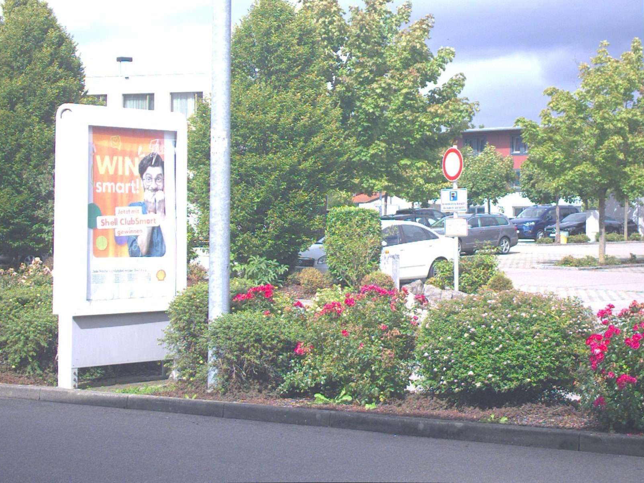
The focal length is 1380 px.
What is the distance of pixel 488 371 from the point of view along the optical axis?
33.5ft

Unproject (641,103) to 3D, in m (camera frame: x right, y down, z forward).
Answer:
(9.33, -4.01, 40.17)

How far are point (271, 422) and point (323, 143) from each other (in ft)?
53.2

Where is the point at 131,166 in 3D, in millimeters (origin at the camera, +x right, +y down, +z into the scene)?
(-1852, -720, 13400)

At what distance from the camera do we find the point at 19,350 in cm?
1363

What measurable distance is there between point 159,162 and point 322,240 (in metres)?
13.4

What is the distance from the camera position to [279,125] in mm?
26256

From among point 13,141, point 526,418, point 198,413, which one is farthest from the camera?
point 13,141

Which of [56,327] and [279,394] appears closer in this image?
[279,394]

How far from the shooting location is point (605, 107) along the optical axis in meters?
38.4

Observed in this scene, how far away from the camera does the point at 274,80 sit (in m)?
27.2

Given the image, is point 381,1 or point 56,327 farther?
point 381,1

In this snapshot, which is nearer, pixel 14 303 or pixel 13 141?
pixel 14 303

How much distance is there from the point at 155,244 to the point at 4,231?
1954cm

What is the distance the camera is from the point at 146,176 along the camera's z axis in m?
13.5

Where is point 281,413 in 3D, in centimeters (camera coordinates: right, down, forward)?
(-31, 131, 1061)

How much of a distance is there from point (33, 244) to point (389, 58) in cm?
959

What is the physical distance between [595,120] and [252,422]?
28.6 meters

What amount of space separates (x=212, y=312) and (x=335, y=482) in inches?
181

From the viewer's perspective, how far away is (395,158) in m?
29.5

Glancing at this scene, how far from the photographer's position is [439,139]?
3272 centimetres

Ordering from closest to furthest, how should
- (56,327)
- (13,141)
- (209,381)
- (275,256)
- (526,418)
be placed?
1. (526,418)
2. (209,381)
3. (56,327)
4. (275,256)
5. (13,141)

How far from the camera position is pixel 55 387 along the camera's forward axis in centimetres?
1343
